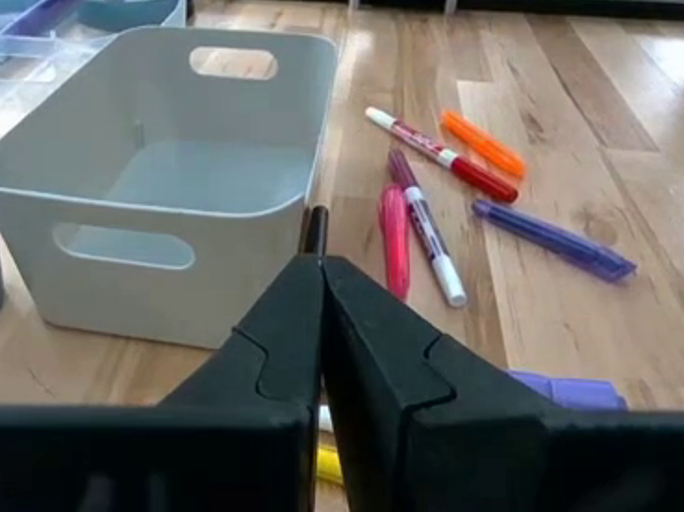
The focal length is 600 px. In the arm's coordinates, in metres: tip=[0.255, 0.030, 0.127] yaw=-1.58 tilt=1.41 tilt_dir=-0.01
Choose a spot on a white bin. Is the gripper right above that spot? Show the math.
White bin: pixel (164, 179)
Where the gripper would land: below the picture
Gap right in the picture ≈ -0.086 m
Gap up in the picture ≈ 0.274 m
Picture right, in the arm's axes = (cos(yaw), sin(yaw)) = (cos(-1.58), sin(-1.58)) = (-0.009, -1.000)
Picture up, in the arm's axes = (-sin(yaw), cos(yaw)) = (1.000, -0.009)
Move = gap right × picture right + gap up × picture up = -0.086 × (-0.009, -1.000) + 0.274 × (1.000, -0.009) = (0.275, 0.084) m
Target = tip + move = (0.255, 0.030) + (0.275, 0.084) = (0.530, 0.114) m
Distance to move = √(0.275² + 0.084²) = 0.288 m
Lined up (within 0.02 m)? 0.288 ≥ 0.02, so no
